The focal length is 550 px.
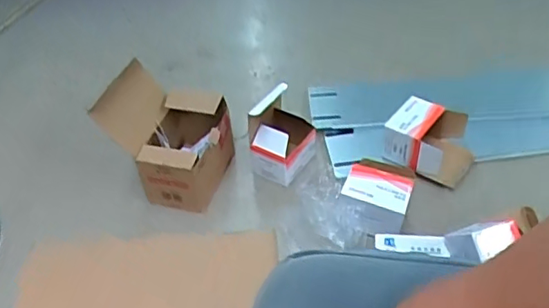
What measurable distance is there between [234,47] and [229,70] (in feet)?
0.204

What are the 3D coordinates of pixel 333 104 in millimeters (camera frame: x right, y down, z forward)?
(129, -108, 1212)

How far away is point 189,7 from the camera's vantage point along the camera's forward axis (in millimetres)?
1269

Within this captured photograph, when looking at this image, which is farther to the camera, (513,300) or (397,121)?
(397,121)

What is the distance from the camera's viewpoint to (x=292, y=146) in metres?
1.099

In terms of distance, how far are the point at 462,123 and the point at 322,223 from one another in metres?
0.408

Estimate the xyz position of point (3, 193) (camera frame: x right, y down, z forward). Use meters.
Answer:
(-0.524, 0.075, 1.069)

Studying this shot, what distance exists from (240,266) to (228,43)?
0.805m

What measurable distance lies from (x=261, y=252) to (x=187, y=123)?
1.679 feet

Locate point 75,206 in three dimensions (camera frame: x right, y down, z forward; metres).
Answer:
(-0.384, 0.101, 1.067)

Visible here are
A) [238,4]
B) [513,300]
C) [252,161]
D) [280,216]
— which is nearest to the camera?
[513,300]

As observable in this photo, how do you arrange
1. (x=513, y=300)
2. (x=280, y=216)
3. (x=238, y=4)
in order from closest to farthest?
(x=513, y=300) → (x=280, y=216) → (x=238, y=4)

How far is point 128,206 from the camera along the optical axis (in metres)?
1.048

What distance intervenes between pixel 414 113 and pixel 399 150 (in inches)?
3.04

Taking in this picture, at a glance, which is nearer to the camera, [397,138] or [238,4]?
[397,138]

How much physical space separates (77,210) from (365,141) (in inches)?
22.60

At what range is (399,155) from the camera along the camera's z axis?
1.071 metres

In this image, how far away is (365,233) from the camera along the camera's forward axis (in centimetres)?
91.6

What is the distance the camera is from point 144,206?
1.040m

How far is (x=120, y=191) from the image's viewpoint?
3.421ft

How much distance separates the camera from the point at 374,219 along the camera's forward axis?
35.46 inches

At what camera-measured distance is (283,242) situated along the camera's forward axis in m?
0.936

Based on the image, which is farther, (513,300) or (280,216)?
(280,216)
